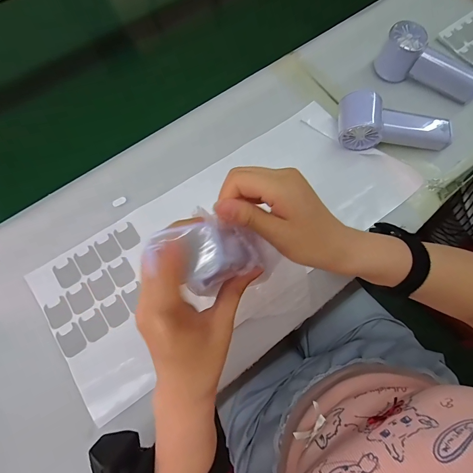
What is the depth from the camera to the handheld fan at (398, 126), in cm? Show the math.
Edges: (337, 122), (450, 122)
True span across the line of sight: about 15.2 cm
Span in the image = 450 - 337 = 113 px
Focal length: about 300 px
Depth = focal length * true span / span in the image = 300 * 15.2 / 113 = 40.4 cm
